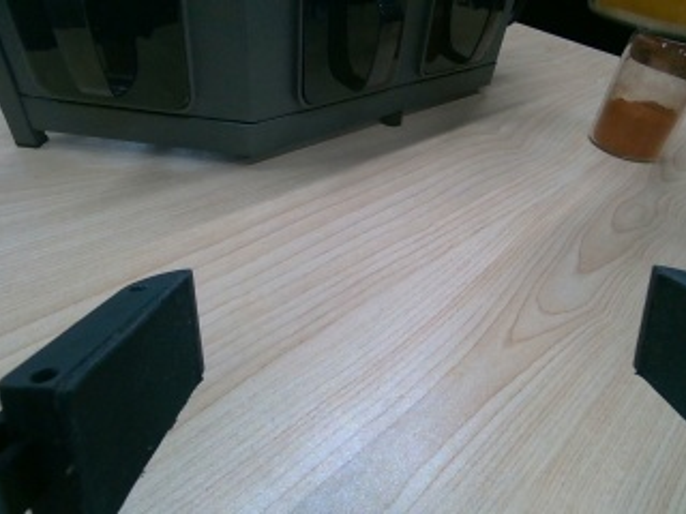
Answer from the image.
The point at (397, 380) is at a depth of 6.9 inches.
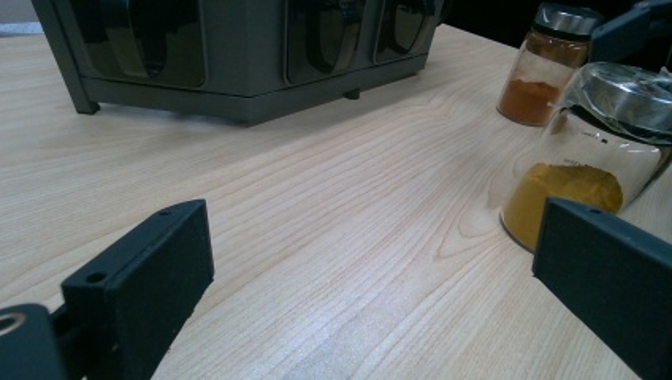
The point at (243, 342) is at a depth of 5.8 inches.
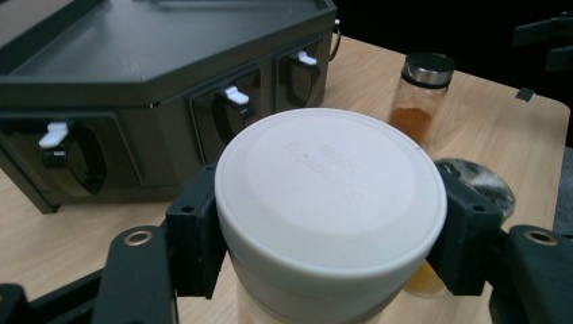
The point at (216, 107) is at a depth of 10.2 inches.
